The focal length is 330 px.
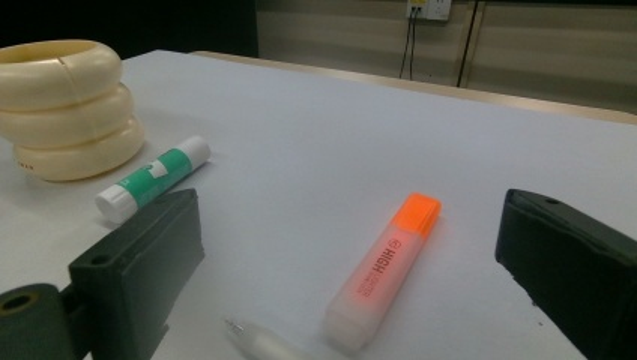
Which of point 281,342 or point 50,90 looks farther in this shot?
point 50,90

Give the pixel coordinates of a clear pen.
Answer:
[263,341]

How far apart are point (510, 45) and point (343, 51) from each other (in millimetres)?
716

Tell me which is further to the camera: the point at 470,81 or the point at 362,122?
the point at 470,81

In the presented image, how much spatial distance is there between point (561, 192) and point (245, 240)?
243 millimetres

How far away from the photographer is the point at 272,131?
0.351 meters

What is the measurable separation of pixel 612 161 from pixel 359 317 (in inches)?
11.14

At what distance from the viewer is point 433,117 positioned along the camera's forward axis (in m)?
0.367

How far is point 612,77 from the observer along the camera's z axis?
3.849ft

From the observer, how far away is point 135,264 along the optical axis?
0.062 m

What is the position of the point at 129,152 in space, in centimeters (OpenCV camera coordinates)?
(-17.3, -2.5, 29.8)

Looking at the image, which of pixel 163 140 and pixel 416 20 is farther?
pixel 416 20

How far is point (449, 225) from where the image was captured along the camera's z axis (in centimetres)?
22.7

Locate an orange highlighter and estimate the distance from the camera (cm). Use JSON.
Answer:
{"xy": [383, 273], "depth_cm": 17.6}

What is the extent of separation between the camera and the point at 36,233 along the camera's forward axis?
0.751ft

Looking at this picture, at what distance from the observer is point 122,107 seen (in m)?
0.282

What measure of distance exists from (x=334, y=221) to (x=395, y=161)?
97 mm

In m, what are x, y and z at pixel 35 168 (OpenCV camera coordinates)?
(-0.229, -0.009, 0.262)

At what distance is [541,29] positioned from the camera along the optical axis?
1208 millimetres
